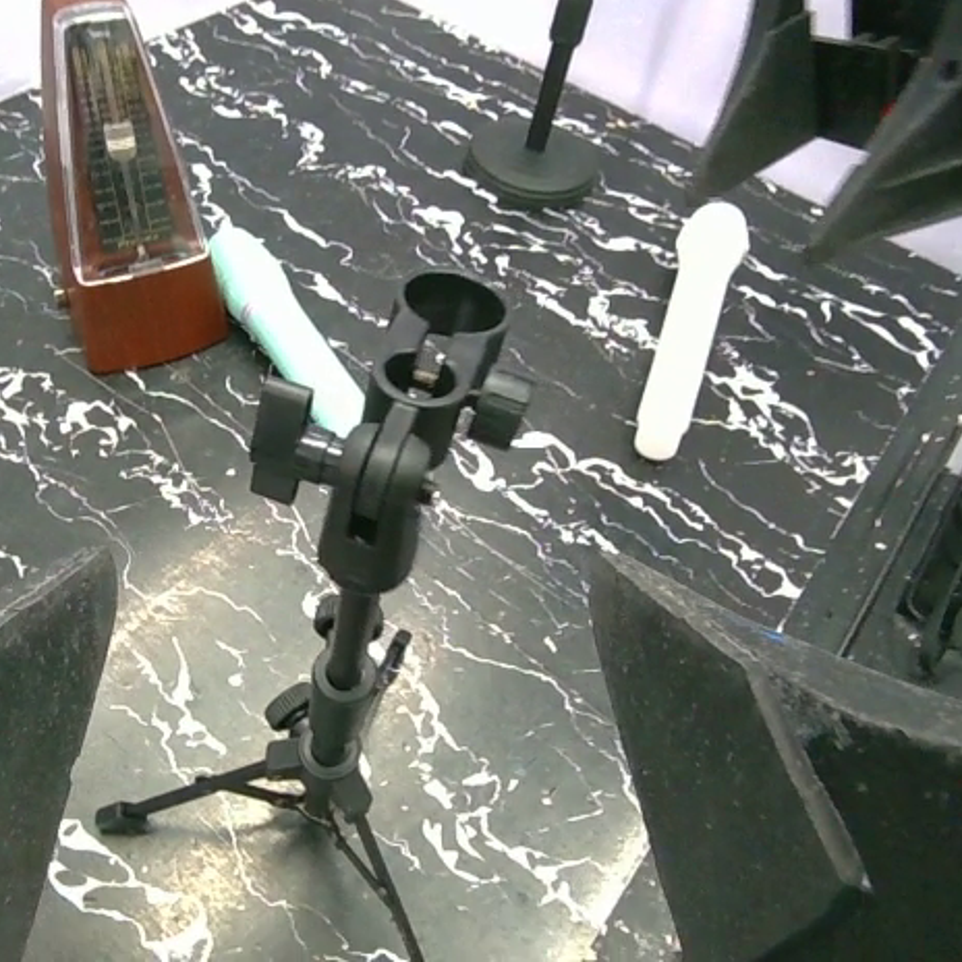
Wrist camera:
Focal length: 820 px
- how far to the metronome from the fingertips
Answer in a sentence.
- The metronome lies roughly 37.1 centimetres from the fingertips.
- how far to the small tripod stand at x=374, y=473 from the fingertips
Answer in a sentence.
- The small tripod stand at x=374, y=473 lies roughly 1.8 centimetres from the fingertips.
